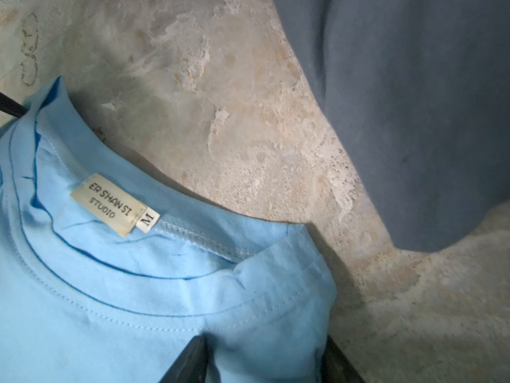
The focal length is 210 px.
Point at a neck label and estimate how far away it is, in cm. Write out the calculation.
Position in the image: (107, 205)
Endpoints: (81, 184), (149, 231)
Size in the image = √((149 - 81)² + (231 - 184)²) = 83 px
Actual size ≈ 4.5 cm
Distance = focal length · actual size / size in the image = 210 · 4.5 / 83 = 11.4 cm
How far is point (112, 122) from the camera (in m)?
0.133
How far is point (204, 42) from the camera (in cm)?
12.0
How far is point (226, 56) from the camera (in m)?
0.116
